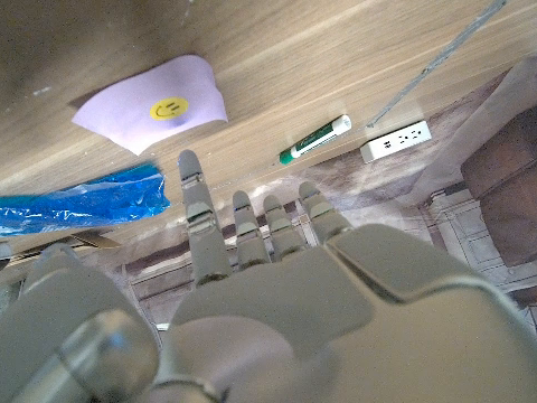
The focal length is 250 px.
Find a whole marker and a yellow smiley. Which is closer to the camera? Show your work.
Whole marker: pixel (337, 128), depth ≈ 31.6 cm
Yellow smiley: pixel (173, 105), depth ≈ 15.2 cm
Compare the depths: 15.2 < 31.6
Answer: yellow smiley
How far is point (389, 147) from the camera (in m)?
0.616
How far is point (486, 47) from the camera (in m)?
0.257
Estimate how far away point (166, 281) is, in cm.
76.5
